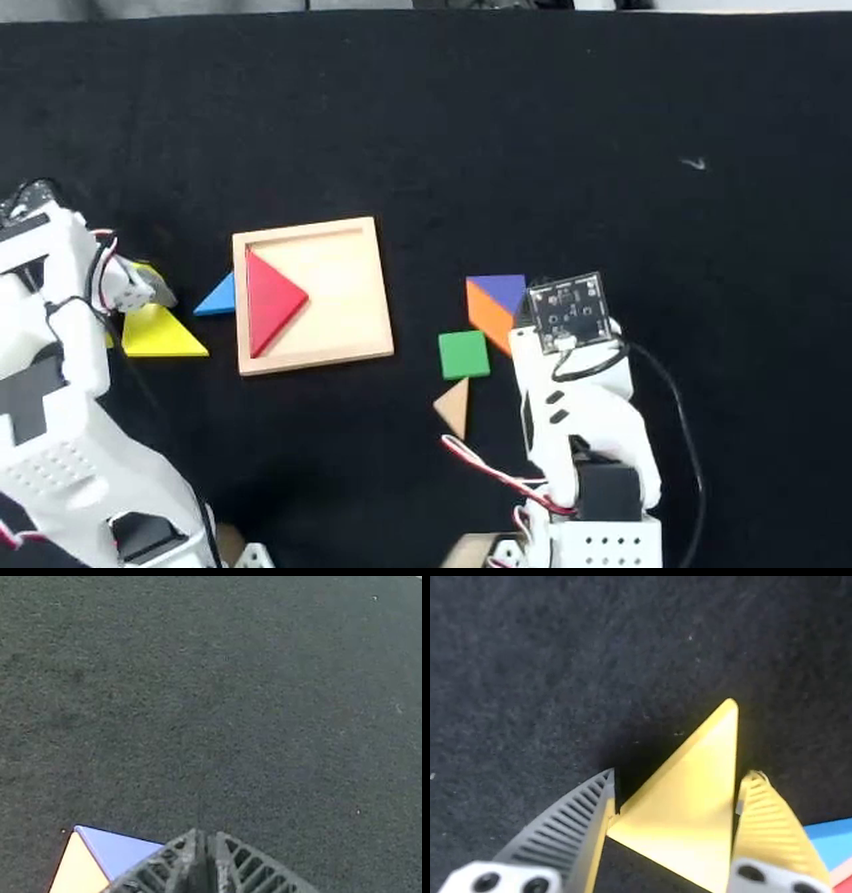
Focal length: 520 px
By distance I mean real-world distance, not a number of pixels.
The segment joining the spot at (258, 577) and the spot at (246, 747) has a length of 13.5 cm.
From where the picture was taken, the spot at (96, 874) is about 18.2 cm away.
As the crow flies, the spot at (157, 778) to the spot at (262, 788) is 4.6 cm.
